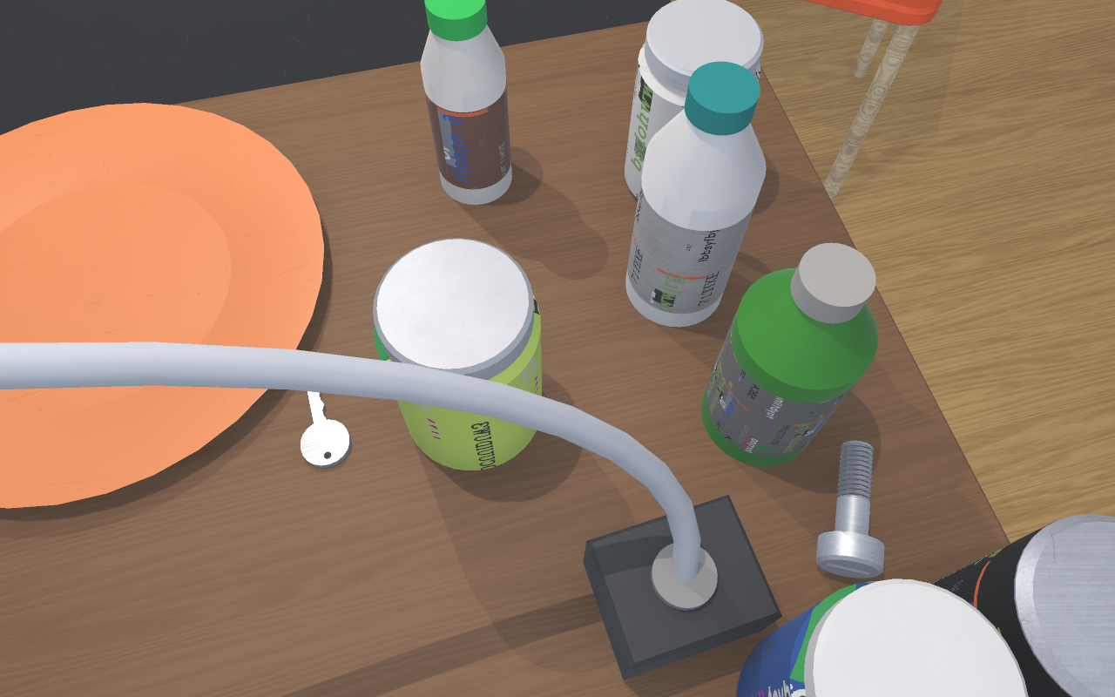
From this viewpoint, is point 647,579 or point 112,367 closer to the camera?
point 112,367

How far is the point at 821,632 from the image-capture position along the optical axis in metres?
0.274

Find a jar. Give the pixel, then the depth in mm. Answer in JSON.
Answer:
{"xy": [465, 334], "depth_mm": 330}

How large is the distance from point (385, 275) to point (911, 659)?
0.246 m

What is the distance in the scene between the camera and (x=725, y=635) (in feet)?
1.126

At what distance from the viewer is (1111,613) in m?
0.284

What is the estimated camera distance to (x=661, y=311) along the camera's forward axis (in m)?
0.452

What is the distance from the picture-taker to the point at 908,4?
1126 mm

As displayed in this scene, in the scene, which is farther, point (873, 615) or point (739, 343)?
point (739, 343)

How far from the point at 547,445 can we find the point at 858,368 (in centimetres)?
16.5

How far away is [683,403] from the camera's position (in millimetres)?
441

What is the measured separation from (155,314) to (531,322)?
249mm

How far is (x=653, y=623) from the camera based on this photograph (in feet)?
1.128

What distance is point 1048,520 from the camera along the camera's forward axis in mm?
1254

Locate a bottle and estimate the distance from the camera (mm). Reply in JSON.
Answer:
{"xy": [792, 355], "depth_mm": 336}

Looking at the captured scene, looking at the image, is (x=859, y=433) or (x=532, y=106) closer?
(x=859, y=433)

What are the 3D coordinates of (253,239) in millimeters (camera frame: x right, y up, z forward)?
(-181, 65, 479)

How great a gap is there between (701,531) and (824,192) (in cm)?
25.6

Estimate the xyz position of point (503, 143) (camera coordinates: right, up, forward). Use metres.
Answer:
(-0.032, 0.119, 0.470)
